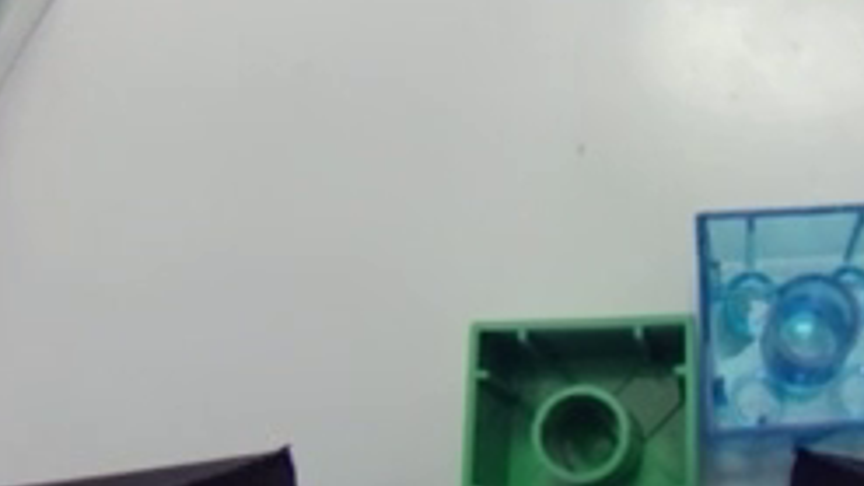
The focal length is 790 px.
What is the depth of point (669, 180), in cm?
13.7
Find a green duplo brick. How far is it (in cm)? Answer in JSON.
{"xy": [578, 480], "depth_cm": 10.2}
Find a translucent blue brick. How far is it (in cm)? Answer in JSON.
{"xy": [809, 270], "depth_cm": 10.9}
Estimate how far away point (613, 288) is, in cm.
13.3
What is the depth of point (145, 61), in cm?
18.2
